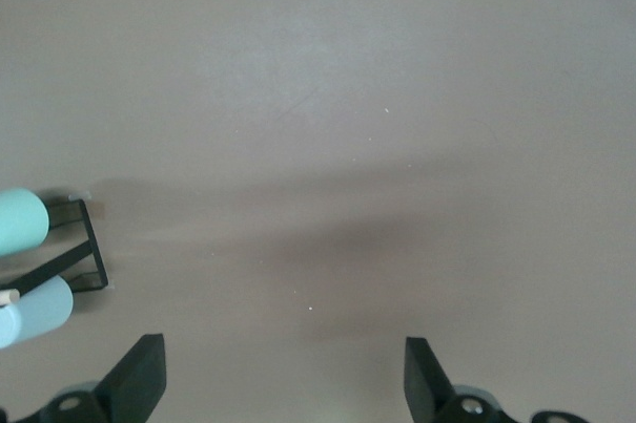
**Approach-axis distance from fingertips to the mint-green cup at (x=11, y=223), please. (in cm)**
About 27.1 cm.

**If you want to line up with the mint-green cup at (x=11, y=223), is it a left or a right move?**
Left.

